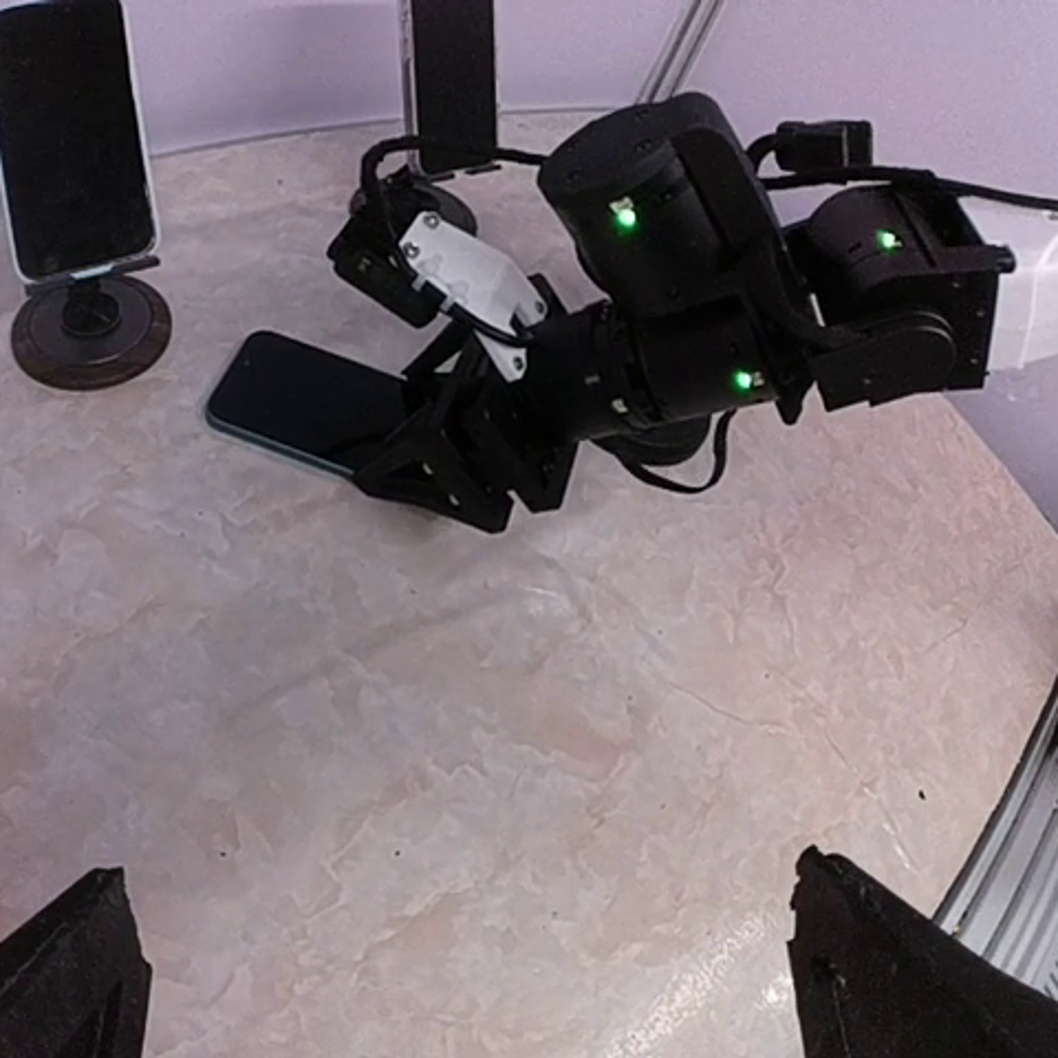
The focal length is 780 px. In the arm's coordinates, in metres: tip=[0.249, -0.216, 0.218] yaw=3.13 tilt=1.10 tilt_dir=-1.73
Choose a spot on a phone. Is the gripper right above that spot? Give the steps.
Phone: at (65, 115)
Where the gripper would land: (309, 978)
Offset right in the image ≈ -0.171 m
Offset up in the image ≈ 0.328 m
Image right, in the arm's axes = (cos(yaw), sin(yaw)) = (cos(3.13), sin(3.13)) = (-1.000, 0.012)
Image up, in the arm's axes = (-sin(yaw), cos(yaw)) = (-0.012, -1.000)
Move = offset right × image right + offset up × image up = -0.171 × (-1.000, 0.012) + 0.328 × (-0.012, -1.000) = (0.167, -0.330) m
Goal = tip + move = (0.249, -0.216) + (0.167, -0.330) = (0.416, -0.546) m
Distance to move = √(0.167² + (-0.330)²) = 0.370 m
Lined up (within 0.02 m)? 0.370 ≥ 0.02, so no
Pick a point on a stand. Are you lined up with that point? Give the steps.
Stand: at (84, 331)
Where the gripper would land: (309, 978)
Offset right in the image ≈ -0.155 m
Offset up in the image ≈ 0.301 m
Image right, in the arm's axes = (cos(yaw), sin(yaw)) = (cos(3.13), sin(3.13)) = (-1.000, 0.012)
Image up, in the arm's axes = (-sin(yaw), cos(yaw)) = (-0.012, -1.000)
Move = offset right × image right + offset up × image up = -0.155 × (-1.000, 0.012) + 0.301 × (-0.012, -1.000) = (0.151, -0.303) m
Goal = tip + move = (0.249, -0.216) + (0.151, -0.303) = (0.400, -0.519) m
Distance to move = √(0.151² + (-0.303)²) = 0.339 m
Lined up (within 0.02 m)? 0.339 ≥ 0.02, so no
